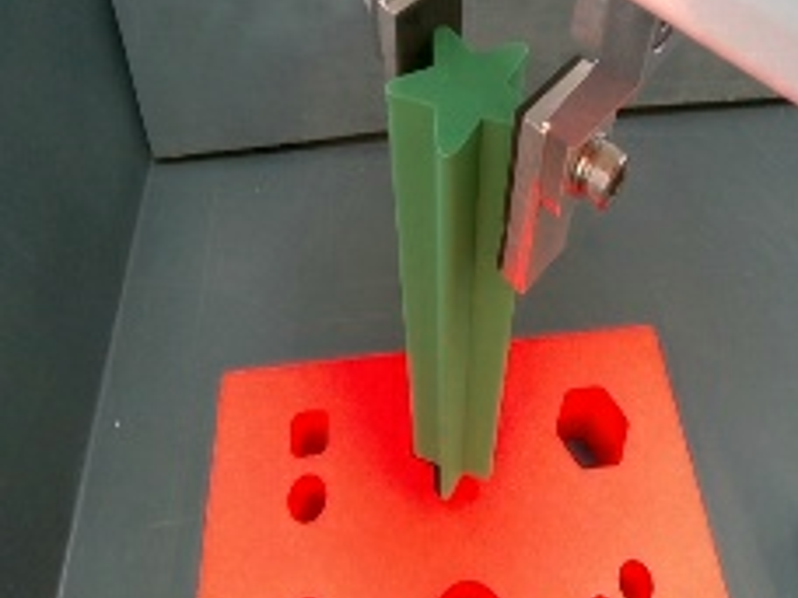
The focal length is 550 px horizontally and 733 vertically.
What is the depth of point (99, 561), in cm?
29.5
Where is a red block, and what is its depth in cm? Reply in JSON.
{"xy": [596, 571], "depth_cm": 24.0}
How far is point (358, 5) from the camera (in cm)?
40.2
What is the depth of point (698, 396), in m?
0.330
